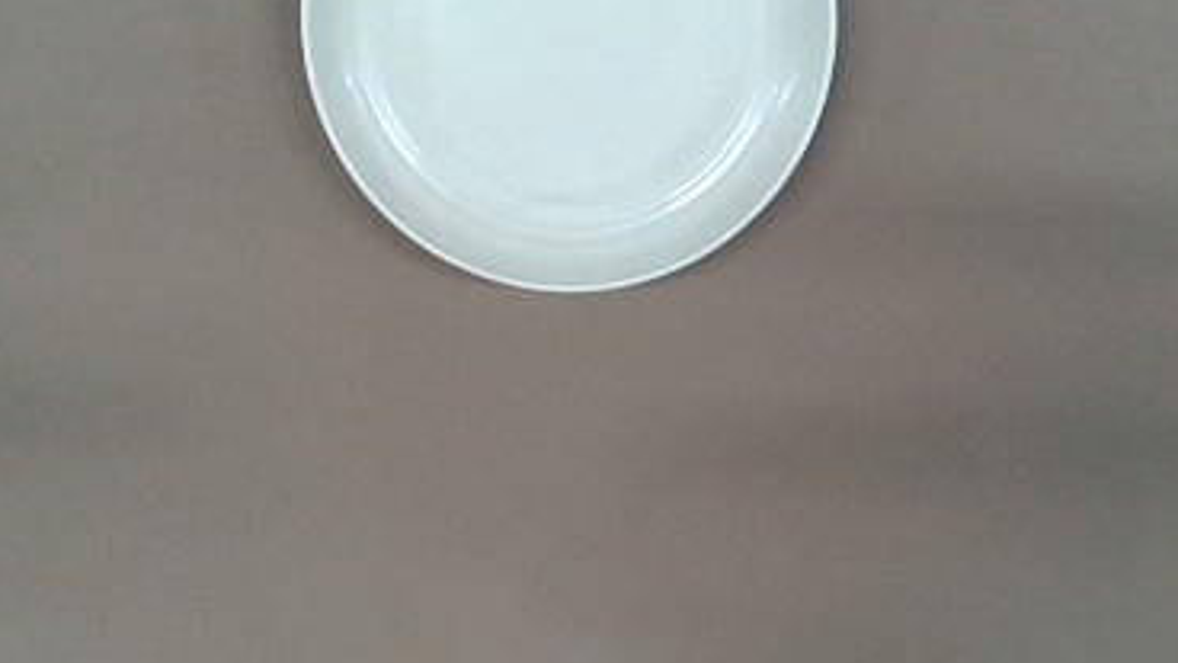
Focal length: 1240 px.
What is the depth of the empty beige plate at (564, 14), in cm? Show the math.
Physical size ~ 19.8 cm
Opposite edges: (302, 19), (837, 19)
Size in the image = 837 - 302 = 535 px
Depth = focal length * physical size / size in the image = 1240 * 19.8 / 535 = 45.9 cm
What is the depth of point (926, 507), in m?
0.55
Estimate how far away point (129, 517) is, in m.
0.55
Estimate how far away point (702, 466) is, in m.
0.54
